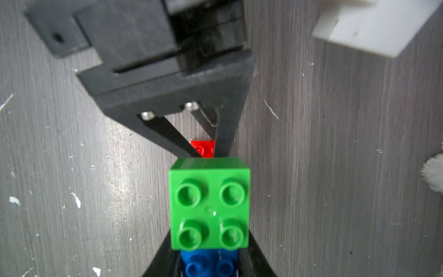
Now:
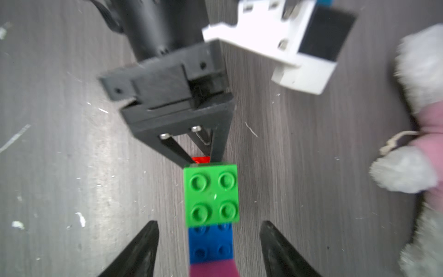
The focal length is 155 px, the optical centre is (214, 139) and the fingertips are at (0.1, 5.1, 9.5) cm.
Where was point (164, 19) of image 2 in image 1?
out of view
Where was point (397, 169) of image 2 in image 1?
out of view
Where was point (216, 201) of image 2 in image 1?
[215, 219]
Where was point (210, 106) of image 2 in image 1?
[211, 68]
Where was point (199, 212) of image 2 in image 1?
[191, 233]
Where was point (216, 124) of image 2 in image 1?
[221, 100]
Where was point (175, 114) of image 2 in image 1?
[156, 82]
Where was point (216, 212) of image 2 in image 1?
[215, 234]
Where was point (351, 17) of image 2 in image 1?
out of view
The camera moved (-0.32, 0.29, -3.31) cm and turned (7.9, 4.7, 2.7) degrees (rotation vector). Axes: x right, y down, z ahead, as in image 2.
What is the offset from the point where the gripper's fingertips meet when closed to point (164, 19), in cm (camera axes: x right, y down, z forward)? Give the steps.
In image 1: out of view, so can't triangulate
Depth by eye ≈ 8.7 cm
Right of the camera ≈ -2.8 cm
Down from the camera ≈ -6.3 cm
Offset = (right, down, depth) - fingertips = (-2.8, -6.3, 8.7) - (0.1, 5.1, 9.5) = (-2.9, -11.4, -0.8) cm
If I closed now, would that point be between the fingertips? no
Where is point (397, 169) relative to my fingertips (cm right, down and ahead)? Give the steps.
In image 1: out of view, so can't triangulate
Depth by eye ≈ 18.3 cm
Right of the camera ≈ 21.6 cm
Down from the camera ≈ 3.3 cm
Offset = (right, down, depth) - fingertips = (21.6, 3.3, 18.3) - (0.1, 5.1, 9.5) = (21.5, -1.8, 8.8) cm
If I closed now, would that point be between the fingertips? no
